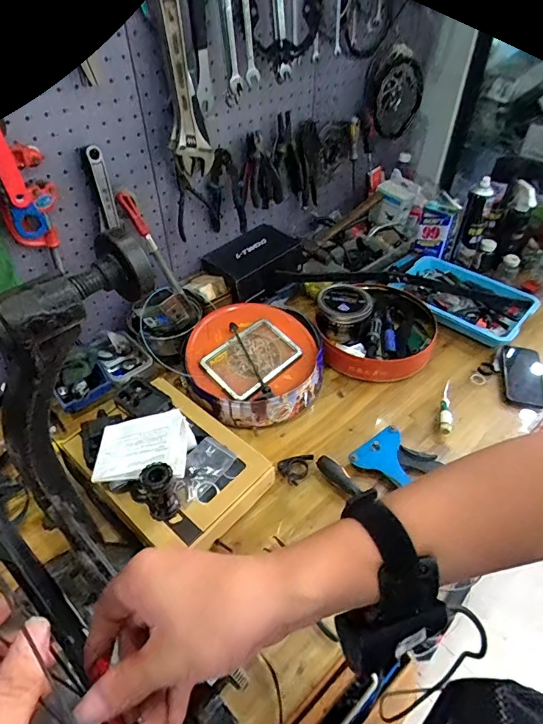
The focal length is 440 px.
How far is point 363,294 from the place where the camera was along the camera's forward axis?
1.02m

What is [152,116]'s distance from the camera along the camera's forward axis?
80.2cm

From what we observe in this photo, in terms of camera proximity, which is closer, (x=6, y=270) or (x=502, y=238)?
(x=6, y=270)

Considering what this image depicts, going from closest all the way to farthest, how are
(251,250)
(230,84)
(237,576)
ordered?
1. (237,576)
2. (230,84)
3. (251,250)

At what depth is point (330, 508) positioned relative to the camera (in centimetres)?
76.3

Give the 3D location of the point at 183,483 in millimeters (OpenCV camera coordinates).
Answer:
(-143, 198, 709)

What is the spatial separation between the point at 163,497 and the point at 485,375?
747mm

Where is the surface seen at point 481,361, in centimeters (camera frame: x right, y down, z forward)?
(48.5, -0.2, 100.5)

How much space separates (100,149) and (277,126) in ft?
1.33

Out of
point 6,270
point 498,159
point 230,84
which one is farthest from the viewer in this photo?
point 498,159

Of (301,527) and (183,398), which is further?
(183,398)

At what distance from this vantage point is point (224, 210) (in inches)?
40.02

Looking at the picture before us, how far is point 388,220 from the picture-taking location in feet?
4.21

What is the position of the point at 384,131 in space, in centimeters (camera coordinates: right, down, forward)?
(29.6, -60.5, 114.4)

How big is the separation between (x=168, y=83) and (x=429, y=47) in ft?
2.49

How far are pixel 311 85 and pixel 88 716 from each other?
110.6 cm

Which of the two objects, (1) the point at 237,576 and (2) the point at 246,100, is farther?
(2) the point at 246,100

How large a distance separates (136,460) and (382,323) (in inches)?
25.64

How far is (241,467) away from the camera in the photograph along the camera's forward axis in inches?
29.27

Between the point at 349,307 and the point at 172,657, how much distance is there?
84.7cm

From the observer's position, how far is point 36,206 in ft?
2.38

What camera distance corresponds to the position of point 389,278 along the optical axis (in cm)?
114.1

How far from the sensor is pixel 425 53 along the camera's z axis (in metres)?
1.15
